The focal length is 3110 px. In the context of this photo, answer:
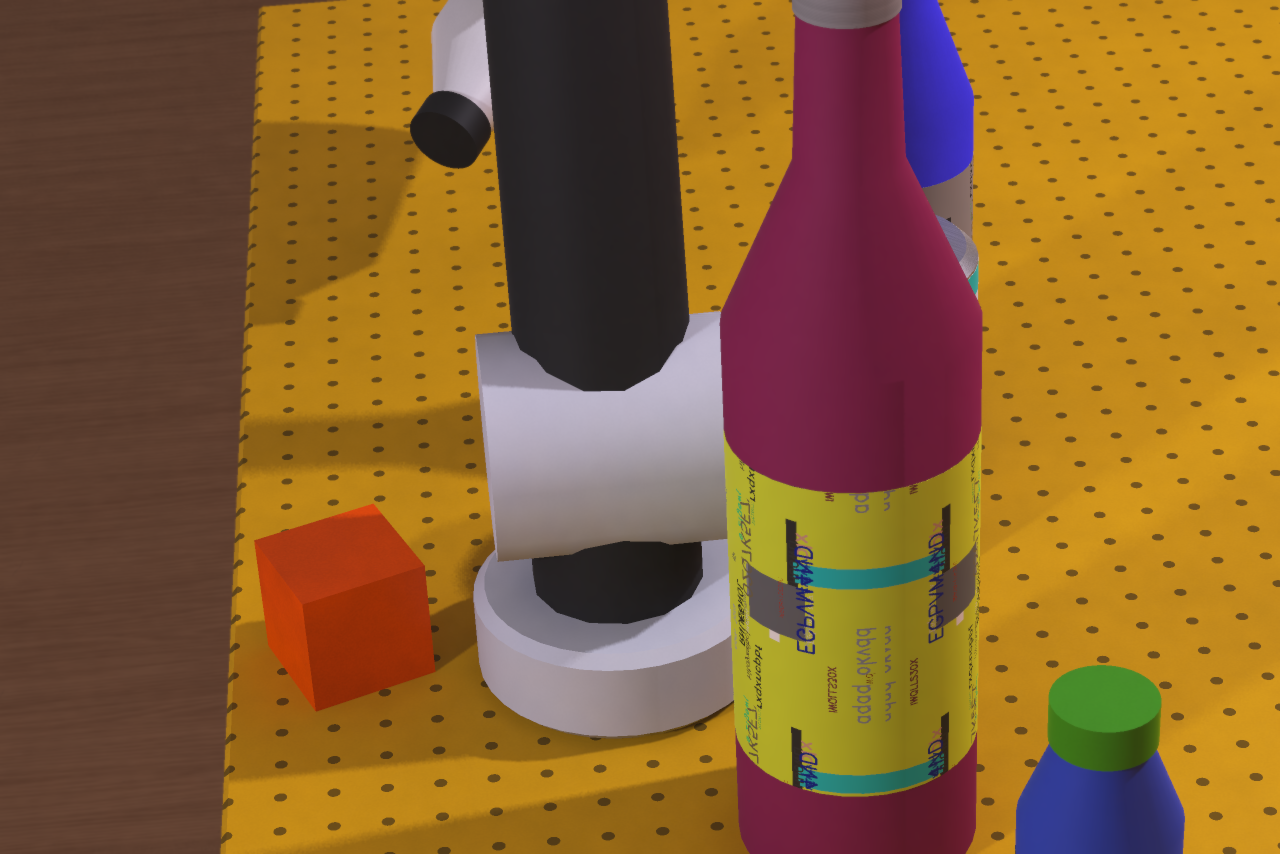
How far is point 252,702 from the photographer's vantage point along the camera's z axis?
1067 mm

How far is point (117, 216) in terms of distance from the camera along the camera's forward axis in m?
3.35

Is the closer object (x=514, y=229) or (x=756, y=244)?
(x=756, y=244)

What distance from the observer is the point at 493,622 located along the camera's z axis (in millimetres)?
1043

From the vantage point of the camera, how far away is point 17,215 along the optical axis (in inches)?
132.53

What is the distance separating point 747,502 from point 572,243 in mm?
120

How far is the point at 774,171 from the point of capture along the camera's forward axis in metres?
1.39

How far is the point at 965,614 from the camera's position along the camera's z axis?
36.63 inches

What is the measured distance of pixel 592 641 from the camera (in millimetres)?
1028

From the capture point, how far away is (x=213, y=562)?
2.78 m

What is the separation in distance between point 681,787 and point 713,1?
2.042 feet

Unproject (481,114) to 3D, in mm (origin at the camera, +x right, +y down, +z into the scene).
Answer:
(-63, -125, 1239)

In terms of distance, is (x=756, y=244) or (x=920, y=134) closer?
(x=756, y=244)

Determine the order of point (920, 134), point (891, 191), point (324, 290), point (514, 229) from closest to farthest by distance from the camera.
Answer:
point (891, 191)
point (514, 229)
point (920, 134)
point (324, 290)

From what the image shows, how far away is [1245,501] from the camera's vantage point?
1143 millimetres

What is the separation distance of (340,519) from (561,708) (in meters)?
0.11

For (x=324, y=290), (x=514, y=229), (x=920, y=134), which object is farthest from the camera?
(x=324, y=290)

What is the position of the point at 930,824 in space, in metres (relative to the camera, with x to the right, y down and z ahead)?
(0.090, 0.123, 0.958)

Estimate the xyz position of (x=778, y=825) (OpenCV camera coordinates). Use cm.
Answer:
(4.3, 12.3, 96.3)

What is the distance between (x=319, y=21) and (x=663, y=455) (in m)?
0.61

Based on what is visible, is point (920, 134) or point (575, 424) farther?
point (920, 134)

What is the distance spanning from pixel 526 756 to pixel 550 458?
108 millimetres

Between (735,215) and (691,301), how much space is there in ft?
0.25
